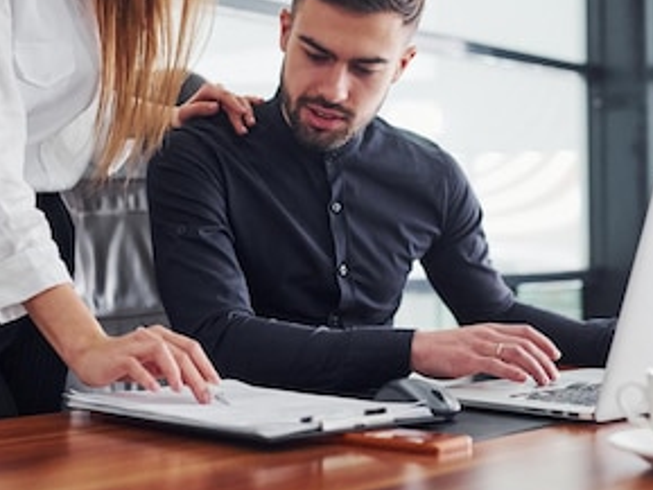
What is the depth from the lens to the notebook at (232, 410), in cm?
117.3
